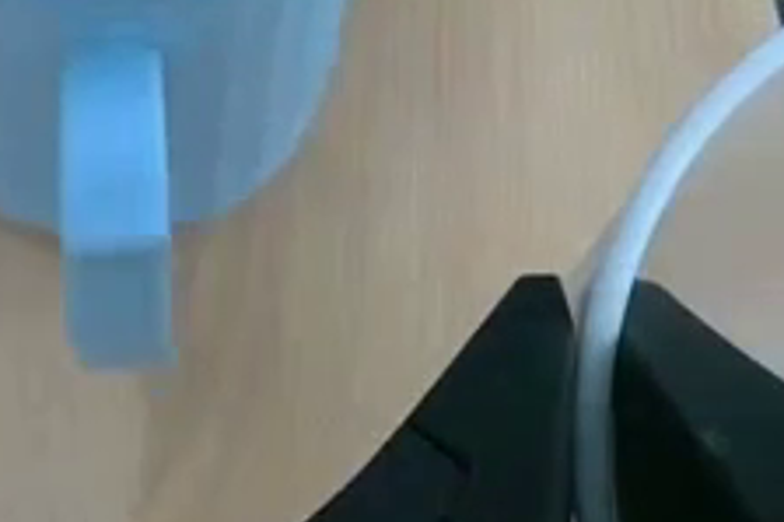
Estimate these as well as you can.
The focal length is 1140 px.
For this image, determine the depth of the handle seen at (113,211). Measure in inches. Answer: 5.6 in from the camera.
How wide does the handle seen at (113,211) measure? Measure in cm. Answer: Somewhere near 1.3 cm.
